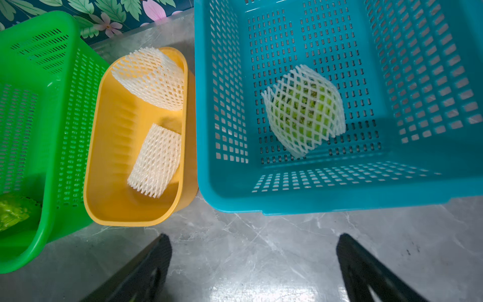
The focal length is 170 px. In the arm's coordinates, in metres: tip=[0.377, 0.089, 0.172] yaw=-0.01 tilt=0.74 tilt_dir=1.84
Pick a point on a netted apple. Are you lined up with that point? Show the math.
Netted apple: at (303, 110)
Going straight down, the gripper lands at: (277, 212)
Gap right in the image ≈ 0.039 m
Gap up in the image ≈ 0.106 m
Image right, in the arm's axes = (cos(yaw), sin(yaw)) = (cos(-0.01), sin(-0.01)) = (1.000, -0.010)
Image up, in the arm's axes = (-sin(yaw), cos(yaw)) = (0.010, 1.000)
Move = gap right · image right + gap up · image up = 0.039 · (1.000, -0.010) + 0.106 · (0.010, 1.000) = (0.040, 0.106) m
Target = tip + move = (0.377, 0.089) + (0.040, 0.106) = (0.417, 0.195) m
Distance to move = √(0.040² + 0.106²) = 0.113 m
Lined up (within 0.02 m)? 0.113 ≥ 0.02, so no
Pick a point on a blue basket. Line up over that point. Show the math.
Blue basket: at (340, 204)
Going straight down, the gripper lands at: (277, 212)
Gap right in the image ≈ 0.061 m
Gap up in the image ≈ 0.018 m
Image right, in the arm's axes = (cos(yaw), sin(yaw)) = (cos(-0.01), sin(-0.01)) = (1.000, -0.010)
Image up, in the arm's axes = (-sin(yaw), cos(yaw)) = (0.010, 1.000)
Move = gap right · image right + gap up · image up = 0.061 · (1.000, -0.010) + 0.018 · (0.010, 1.000) = (0.061, 0.017) m
Target = tip + move = (0.377, 0.089) + (0.061, 0.017) = (0.438, 0.106) m
Distance to move = √(0.061² + 0.017²) = 0.063 m
Already lined up (within 0.02 m)? 0.063 ≥ 0.02, so no
